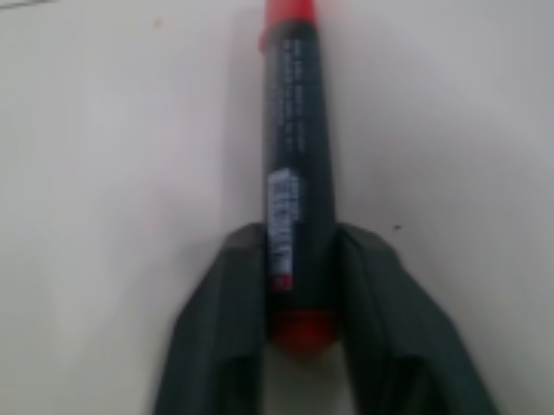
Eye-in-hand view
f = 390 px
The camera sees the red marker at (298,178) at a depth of 9.1 cm.
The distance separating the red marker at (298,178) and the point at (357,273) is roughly 2.8 cm.
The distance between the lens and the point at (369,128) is 12.1 cm.
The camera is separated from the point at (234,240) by 8.1 cm.
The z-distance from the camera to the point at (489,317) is 9.5 cm.
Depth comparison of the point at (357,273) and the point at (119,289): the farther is the point at (119,289).
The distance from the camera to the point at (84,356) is 9.0 cm.
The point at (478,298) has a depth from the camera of 9.7 cm.
